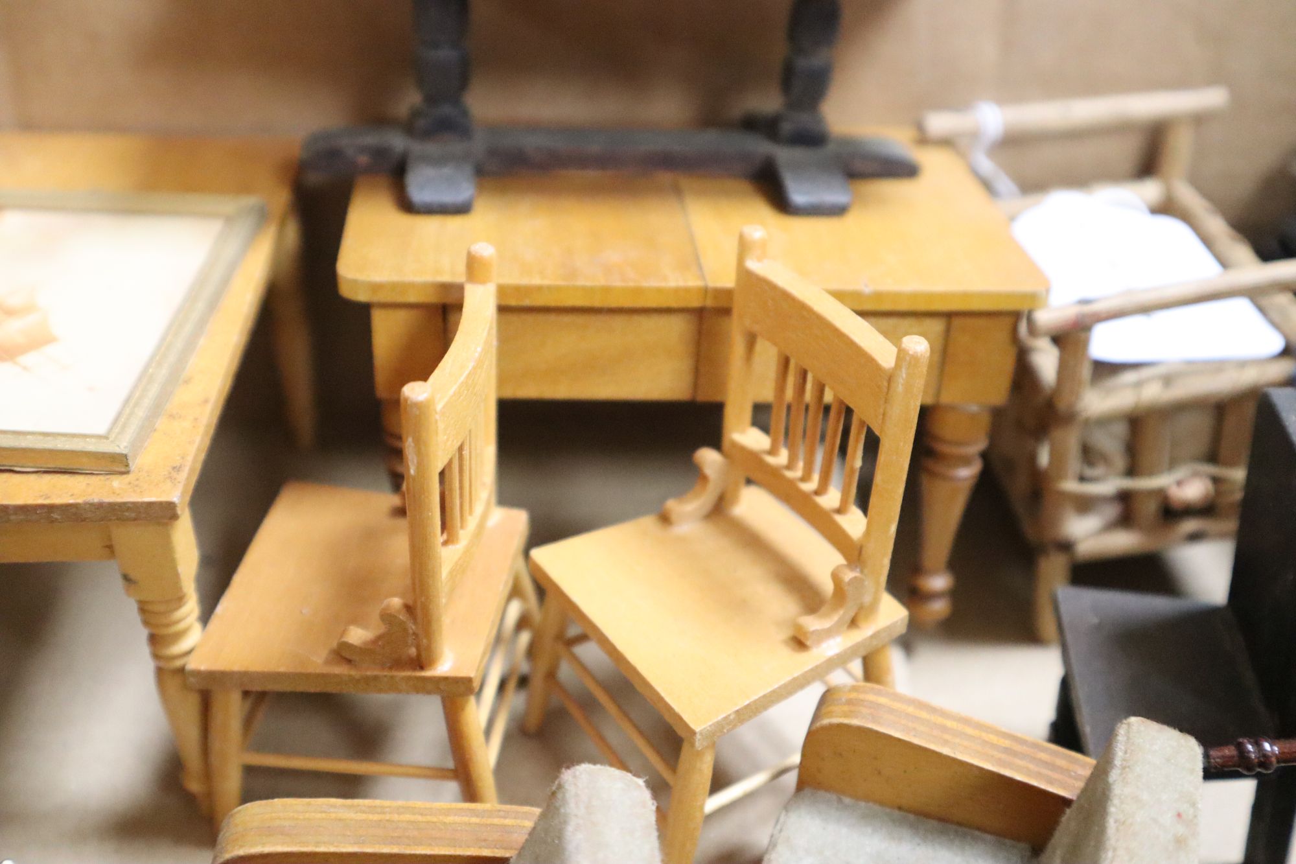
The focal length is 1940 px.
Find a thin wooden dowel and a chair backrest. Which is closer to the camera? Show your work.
Thin wooden dowel: at (1079, 113), depth ~ 38.9 cm
Chair backrest: at (451, 453), depth ~ 27.9 cm
Depths: 27.9 < 38.9
Answer: chair backrest
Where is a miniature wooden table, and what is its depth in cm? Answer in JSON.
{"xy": [674, 291], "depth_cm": 32.2}
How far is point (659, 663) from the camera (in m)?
0.30
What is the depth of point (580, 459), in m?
0.43
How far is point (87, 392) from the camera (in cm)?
29.3
